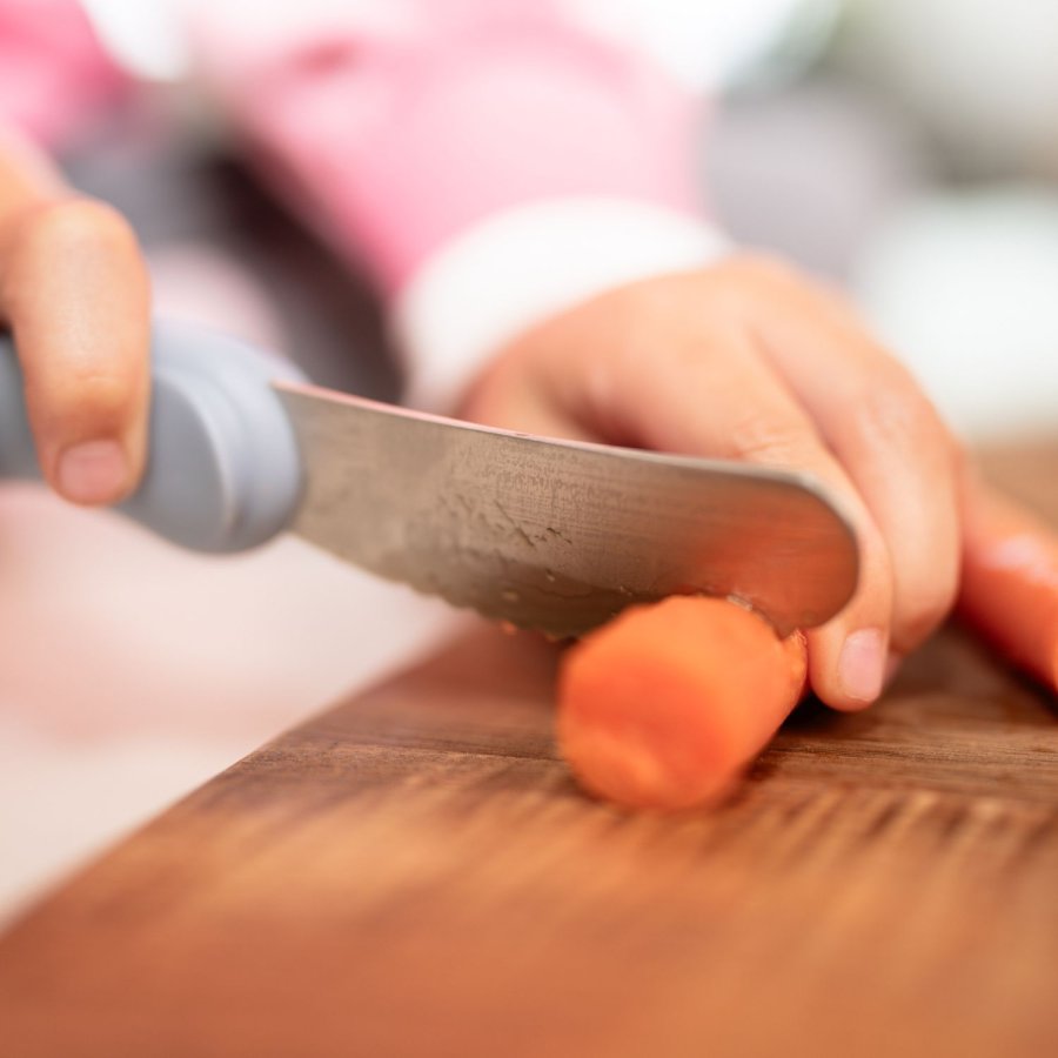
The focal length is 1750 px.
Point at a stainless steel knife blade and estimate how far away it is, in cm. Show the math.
Location: (557, 519)
Edges: (308, 476), (854, 566)
Size in the image = √((854 - 308)² + (566 - 476)²) = 553 px
Actual size ≈ 8.8 cm
Distance from the camera = focal length · actual size / size in the image = 1750 · 8.8 / 553 = 27.8 cm
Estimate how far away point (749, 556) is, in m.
0.257
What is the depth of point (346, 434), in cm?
30.1
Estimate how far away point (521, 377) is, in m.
0.350
